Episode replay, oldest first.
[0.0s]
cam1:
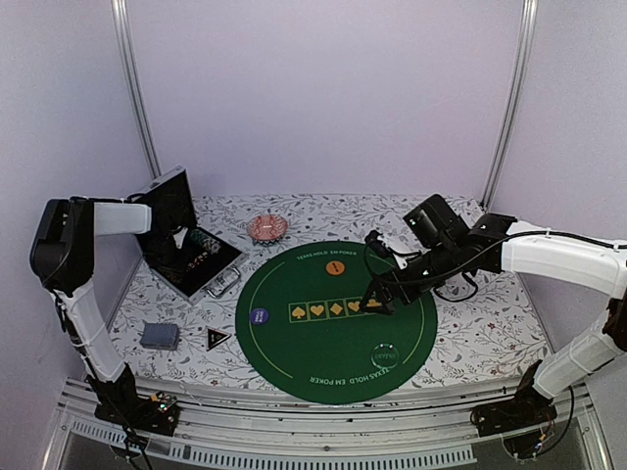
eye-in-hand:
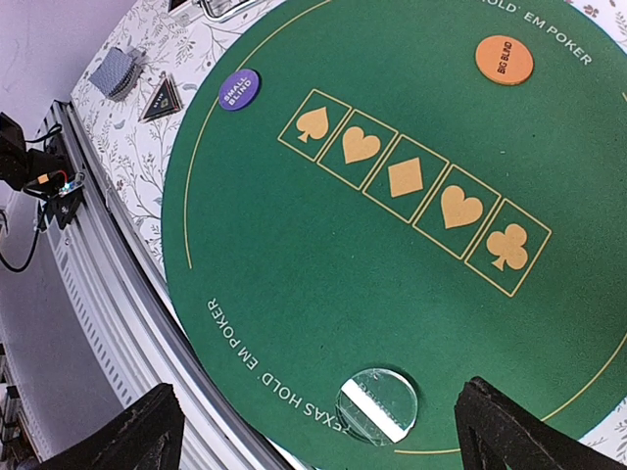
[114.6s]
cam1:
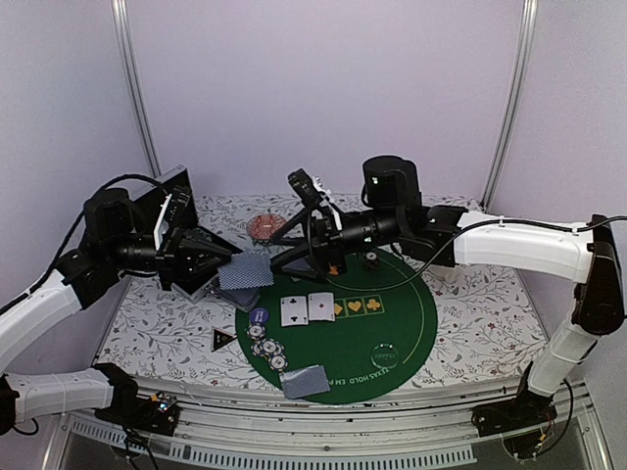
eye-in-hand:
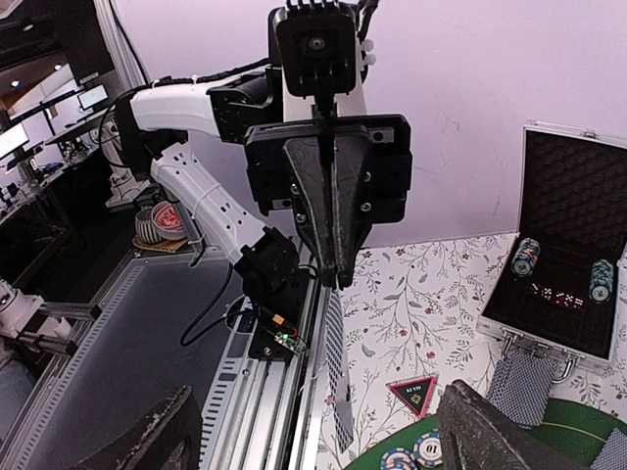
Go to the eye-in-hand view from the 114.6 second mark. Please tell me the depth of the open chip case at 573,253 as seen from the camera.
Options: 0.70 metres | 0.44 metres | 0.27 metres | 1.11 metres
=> 0.44 metres
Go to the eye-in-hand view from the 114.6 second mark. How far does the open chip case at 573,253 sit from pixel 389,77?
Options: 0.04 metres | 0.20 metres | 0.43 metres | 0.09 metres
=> 0.43 metres
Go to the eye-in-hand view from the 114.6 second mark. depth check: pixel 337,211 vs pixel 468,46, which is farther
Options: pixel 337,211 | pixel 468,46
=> pixel 468,46
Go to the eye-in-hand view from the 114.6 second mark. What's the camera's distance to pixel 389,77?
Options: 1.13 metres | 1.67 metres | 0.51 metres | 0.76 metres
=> 0.51 metres
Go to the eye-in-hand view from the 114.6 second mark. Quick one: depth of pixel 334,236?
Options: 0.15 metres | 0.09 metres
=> 0.15 metres
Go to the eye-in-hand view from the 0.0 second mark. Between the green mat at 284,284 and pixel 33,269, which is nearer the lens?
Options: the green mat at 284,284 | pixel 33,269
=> the green mat at 284,284
